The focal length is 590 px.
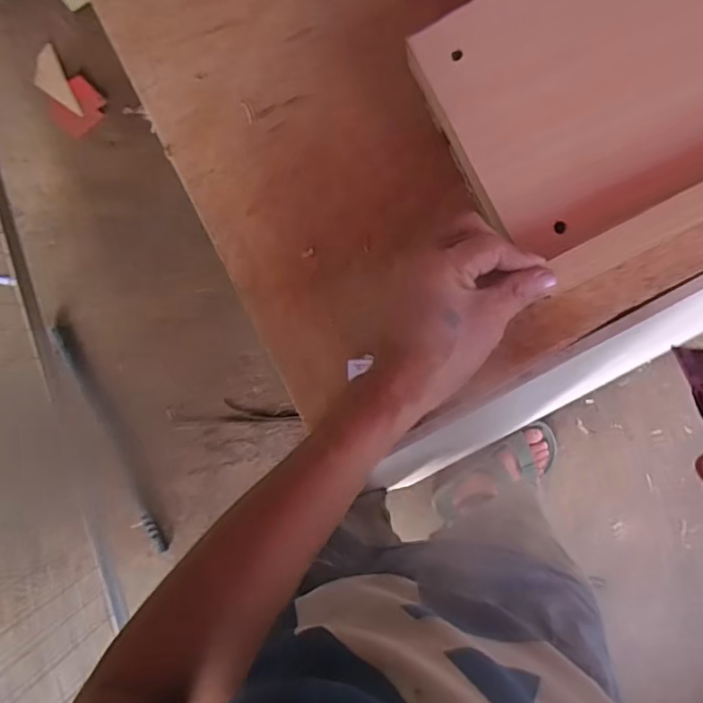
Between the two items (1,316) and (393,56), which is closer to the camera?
(393,56)

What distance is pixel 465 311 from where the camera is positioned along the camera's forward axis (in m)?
0.334

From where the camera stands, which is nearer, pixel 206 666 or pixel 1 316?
pixel 206 666

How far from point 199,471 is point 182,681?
3.243 feet

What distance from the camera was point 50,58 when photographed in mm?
1254

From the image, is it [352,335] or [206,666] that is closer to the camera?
[206,666]

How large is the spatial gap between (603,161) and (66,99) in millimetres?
1259

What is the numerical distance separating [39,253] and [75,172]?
0.649 feet

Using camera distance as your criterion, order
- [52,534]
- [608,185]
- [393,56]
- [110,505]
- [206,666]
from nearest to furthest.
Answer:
[206,666], [608,185], [393,56], [52,534], [110,505]

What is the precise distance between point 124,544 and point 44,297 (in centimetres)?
57.0

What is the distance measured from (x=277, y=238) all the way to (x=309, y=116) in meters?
0.097

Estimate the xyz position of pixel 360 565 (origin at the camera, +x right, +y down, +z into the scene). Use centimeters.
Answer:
(0.9, 19.4, 53.3)

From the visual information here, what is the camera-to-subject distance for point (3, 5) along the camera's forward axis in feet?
4.011

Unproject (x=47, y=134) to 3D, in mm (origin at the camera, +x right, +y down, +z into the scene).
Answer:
(-671, -481, 1300)

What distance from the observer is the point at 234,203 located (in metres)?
0.457

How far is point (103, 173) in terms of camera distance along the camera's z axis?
4.304 ft

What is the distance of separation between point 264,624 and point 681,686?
1.268 m

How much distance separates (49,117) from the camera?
129.2cm

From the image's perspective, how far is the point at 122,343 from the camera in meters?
1.323

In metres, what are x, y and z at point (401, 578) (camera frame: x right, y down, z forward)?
(0.038, 0.175, 0.452)

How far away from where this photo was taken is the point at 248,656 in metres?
0.328

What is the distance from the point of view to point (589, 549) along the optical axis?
1.271 metres

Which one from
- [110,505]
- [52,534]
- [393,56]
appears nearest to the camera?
[393,56]
